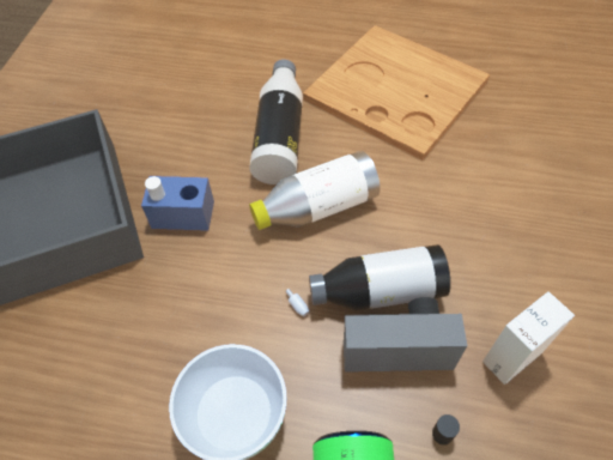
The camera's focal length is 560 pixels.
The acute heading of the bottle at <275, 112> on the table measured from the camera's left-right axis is 87°.
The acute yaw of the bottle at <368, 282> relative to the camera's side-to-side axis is 9°.
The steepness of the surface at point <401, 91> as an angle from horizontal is 0°.
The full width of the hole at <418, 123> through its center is 4.1 cm.
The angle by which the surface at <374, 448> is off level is 27°.
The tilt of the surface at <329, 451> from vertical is 53°.
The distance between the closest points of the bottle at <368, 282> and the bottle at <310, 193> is 6.3 cm.
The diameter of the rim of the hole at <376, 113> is 2.9 cm.
